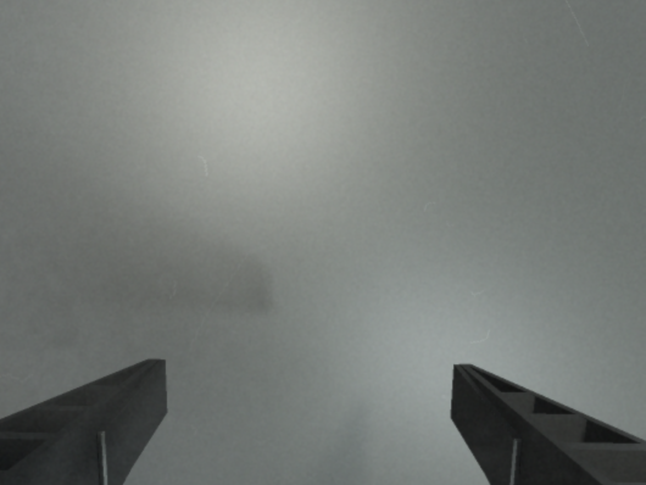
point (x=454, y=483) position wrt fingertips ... 2.7 inches right, 3.1 inches down, 2.5 inches forward.
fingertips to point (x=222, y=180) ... 1.4 inches left, 2.5 inches up, 2.0 inches forward.
